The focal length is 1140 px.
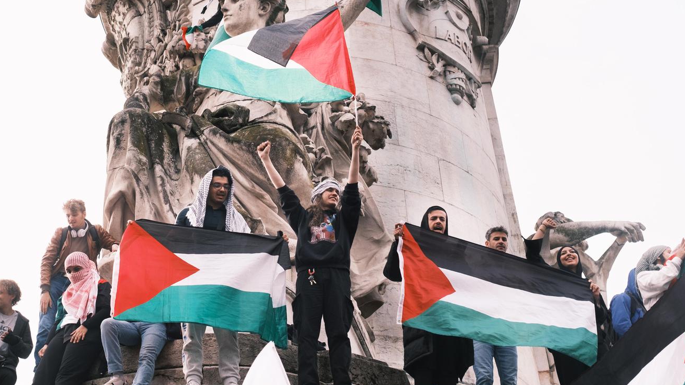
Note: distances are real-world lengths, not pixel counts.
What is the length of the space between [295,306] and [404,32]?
6778 mm

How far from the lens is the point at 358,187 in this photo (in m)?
8.64

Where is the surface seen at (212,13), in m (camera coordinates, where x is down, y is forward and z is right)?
(-2.22, 14.03, -1.61)

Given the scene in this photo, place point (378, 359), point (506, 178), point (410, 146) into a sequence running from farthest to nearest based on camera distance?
point (506, 178)
point (410, 146)
point (378, 359)

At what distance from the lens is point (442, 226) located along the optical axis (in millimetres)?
9448

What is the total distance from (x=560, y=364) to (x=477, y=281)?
1095 mm

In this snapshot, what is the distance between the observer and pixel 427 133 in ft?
44.8

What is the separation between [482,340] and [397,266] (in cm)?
87

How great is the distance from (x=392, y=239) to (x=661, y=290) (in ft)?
10.6

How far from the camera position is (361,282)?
11239 millimetres

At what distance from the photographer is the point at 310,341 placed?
8174 millimetres

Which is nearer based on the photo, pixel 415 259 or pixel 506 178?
pixel 415 259

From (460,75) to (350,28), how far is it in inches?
63.3

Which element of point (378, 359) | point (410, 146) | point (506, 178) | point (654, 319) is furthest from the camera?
point (506, 178)

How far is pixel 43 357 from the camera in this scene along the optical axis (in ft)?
29.5

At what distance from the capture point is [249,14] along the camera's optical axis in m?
12.4

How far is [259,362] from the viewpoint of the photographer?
21.2 ft

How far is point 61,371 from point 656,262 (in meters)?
5.12

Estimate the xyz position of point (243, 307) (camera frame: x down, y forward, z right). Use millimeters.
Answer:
(866, 8520, -740)

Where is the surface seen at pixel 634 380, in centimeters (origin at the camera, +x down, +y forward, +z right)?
(124, 762, 193)

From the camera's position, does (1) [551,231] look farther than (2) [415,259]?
Yes

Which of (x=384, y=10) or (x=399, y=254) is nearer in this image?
(x=399, y=254)

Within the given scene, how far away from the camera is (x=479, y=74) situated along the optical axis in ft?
52.3
